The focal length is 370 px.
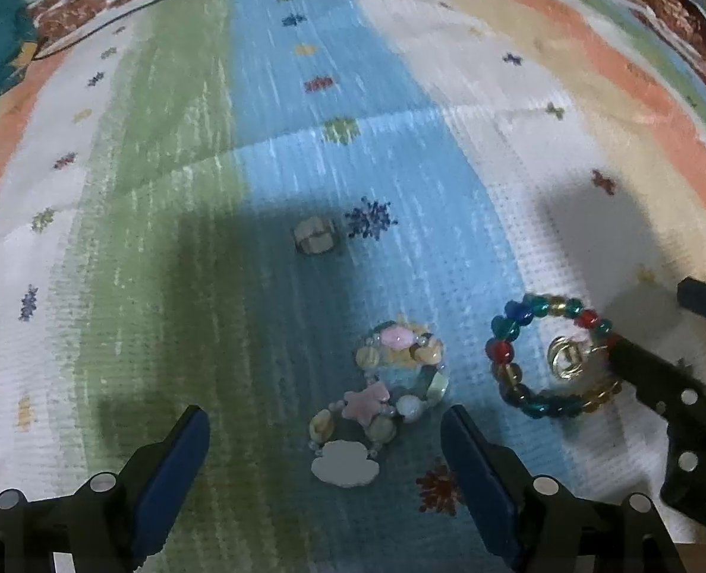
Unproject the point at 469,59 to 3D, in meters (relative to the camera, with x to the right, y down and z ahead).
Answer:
(0.087, -0.166, 0.219)

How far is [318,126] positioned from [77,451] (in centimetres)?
20.2

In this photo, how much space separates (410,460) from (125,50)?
0.412 meters

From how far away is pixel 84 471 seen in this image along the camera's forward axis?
0.355 ft

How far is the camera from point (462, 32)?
9.42 inches

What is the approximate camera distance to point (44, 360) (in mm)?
129

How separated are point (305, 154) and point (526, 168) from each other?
0.385 feet

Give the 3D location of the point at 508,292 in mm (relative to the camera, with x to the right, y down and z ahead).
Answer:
(67, 2, 147)

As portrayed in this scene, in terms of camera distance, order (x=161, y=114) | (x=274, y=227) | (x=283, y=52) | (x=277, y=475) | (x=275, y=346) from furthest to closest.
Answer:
1. (x=283, y=52)
2. (x=161, y=114)
3. (x=274, y=227)
4. (x=275, y=346)
5. (x=277, y=475)

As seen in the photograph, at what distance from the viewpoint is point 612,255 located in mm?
154

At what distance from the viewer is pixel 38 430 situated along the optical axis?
0.374 ft

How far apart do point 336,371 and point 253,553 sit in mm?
76

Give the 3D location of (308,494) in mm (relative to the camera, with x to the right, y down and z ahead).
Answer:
(-15, 73, 113)

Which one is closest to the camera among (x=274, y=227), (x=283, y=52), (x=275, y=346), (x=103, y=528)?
(x=103, y=528)

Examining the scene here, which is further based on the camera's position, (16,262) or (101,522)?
(16,262)

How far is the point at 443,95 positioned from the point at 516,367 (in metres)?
0.163

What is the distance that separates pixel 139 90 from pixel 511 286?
28.7cm

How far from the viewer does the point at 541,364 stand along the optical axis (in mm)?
134

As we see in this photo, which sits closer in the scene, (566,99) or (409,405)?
(409,405)

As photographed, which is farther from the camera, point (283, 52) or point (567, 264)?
point (283, 52)

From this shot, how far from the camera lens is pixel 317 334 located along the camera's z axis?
14.1 cm

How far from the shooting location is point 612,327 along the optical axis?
0.456ft

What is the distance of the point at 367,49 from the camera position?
0.225 meters
